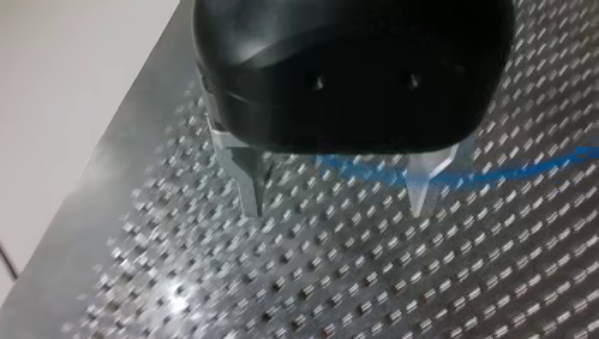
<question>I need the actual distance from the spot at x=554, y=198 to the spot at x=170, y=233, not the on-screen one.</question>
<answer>It comes to 291 millimeters.</answer>
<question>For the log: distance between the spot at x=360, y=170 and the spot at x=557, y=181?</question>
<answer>It comes to 152 millimeters.</answer>
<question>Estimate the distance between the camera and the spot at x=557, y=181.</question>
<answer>It's roughly 336 millimeters from the lens.</answer>
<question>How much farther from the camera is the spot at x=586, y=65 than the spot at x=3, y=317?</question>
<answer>That's about 106 millimeters.</answer>
